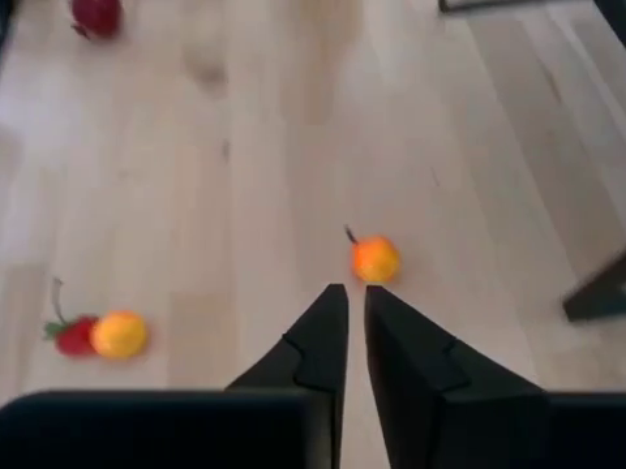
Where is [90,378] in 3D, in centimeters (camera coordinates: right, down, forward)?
(-14.7, 9.5, 28.0)

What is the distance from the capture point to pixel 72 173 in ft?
1.18

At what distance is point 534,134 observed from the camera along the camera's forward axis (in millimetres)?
342

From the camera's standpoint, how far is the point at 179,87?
396 mm

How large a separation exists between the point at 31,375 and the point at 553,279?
35.9 centimetres

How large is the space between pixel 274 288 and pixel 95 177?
18.5cm

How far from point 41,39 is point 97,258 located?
0.926ft

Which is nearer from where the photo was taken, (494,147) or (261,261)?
(261,261)

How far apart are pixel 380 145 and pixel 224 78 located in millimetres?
163

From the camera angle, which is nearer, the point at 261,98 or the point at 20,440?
the point at 20,440

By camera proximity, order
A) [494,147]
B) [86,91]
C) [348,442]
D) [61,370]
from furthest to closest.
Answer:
[86,91]
[494,147]
[61,370]
[348,442]

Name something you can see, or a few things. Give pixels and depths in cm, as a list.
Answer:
- stem (350, 235): 31.3 cm

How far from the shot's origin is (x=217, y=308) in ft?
0.97

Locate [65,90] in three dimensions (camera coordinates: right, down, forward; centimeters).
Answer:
(-23.7, -13.8, 40.6)

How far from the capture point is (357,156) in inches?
13.59

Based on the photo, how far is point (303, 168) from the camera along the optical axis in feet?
1.13

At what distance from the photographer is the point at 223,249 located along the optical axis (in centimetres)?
31.6

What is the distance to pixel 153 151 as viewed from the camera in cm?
36.3
